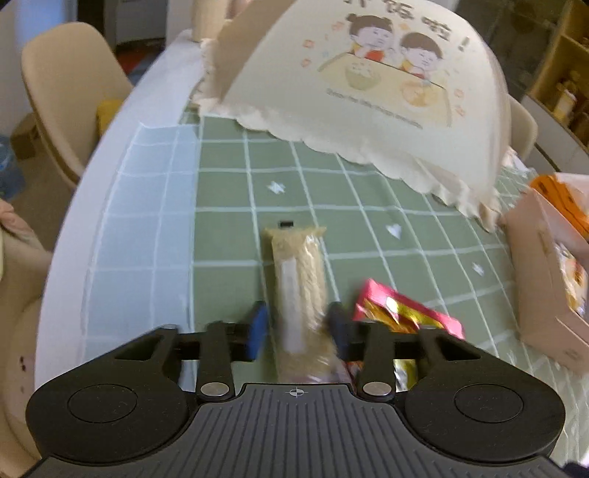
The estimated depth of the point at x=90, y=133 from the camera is 59 centimeters.
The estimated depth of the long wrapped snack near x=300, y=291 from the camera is 16 centimeters.
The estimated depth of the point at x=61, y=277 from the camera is 15 centimeters.
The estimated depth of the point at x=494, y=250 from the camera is 26 centimeters.
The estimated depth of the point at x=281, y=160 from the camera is 26 centimeters.
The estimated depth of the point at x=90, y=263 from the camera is 16 centimeters.
